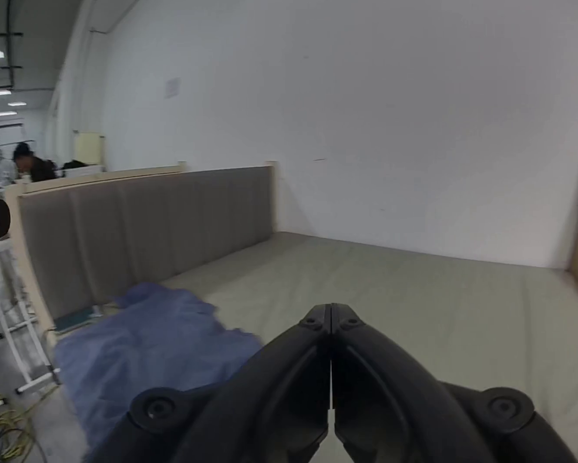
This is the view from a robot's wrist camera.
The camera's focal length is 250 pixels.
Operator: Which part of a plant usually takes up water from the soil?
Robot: The roots
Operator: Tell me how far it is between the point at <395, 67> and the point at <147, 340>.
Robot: 51.0in.
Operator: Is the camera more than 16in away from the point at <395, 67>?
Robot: Yes.
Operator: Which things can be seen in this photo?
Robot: A black gripper, a blue cloth, a beige covered surface, a grey panel with a wooden frame, a white wall, a person in the background and some yellow cables are in view.
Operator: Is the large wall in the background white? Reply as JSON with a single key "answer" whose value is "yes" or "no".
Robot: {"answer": "yes"}
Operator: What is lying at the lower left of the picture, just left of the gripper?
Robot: A crumpled blue cloth
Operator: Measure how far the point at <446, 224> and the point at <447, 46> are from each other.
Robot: 30.9in.
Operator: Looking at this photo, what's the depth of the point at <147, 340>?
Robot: 20.1in.
